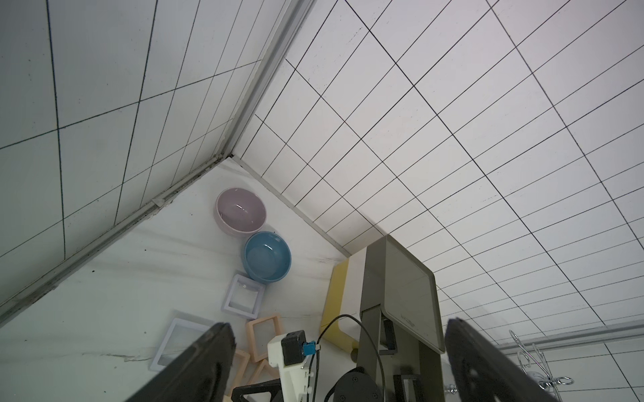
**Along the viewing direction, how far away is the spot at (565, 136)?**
The camera is separated from the spot at (565, 136) by 0.461 m.

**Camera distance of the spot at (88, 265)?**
The camera sees the spot at (88, 265) at a depth of 0.359 m.

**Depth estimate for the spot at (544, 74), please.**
Seen from the camera, the spot at (544, 74) lies at a depth of 0.420 m.

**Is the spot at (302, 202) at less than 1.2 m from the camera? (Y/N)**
Y.

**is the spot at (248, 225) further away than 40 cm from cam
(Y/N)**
Y.

